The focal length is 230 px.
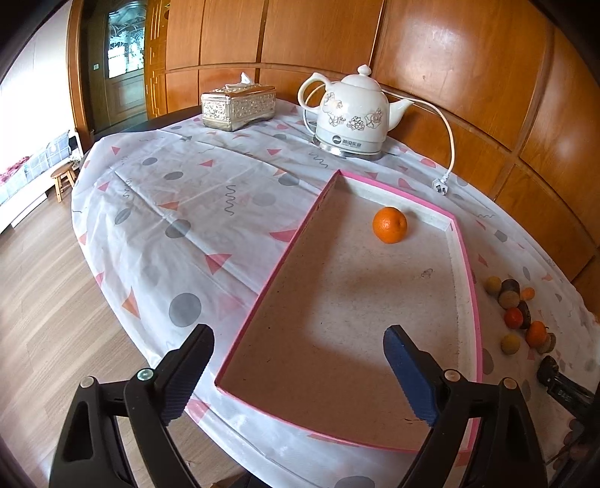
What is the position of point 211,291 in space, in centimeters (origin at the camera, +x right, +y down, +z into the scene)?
(-7.3, 2.5, 18.5)

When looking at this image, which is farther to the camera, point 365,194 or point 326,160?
point 326,160

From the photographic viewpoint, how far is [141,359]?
0.170 metres

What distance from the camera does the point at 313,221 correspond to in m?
0.244

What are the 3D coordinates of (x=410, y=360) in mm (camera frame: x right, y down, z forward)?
(45, 40, 80)

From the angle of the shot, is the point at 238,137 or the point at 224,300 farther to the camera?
the point at 238,137

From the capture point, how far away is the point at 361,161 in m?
0.390

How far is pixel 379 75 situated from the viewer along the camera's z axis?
38.6 centimetres

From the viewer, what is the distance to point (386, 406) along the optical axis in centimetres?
13.6

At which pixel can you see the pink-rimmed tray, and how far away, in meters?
[284,255], 0.183 meters

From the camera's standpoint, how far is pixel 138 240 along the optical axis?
0.211 metres

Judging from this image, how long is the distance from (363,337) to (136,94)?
432.1 cm

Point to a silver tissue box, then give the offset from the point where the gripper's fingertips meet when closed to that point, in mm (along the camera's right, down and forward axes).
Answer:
(237, 105), offset (-137, -390, 293)

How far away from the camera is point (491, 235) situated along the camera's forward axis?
0.998 feet

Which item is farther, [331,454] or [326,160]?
[326,160]

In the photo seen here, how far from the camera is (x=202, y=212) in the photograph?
0.825 ft

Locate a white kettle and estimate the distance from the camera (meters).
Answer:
(352, 116), 0.350 meters

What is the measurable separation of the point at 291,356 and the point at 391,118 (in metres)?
0.450

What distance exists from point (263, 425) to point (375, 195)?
301 millimetres

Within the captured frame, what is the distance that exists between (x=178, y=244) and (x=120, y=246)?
8.4 cm
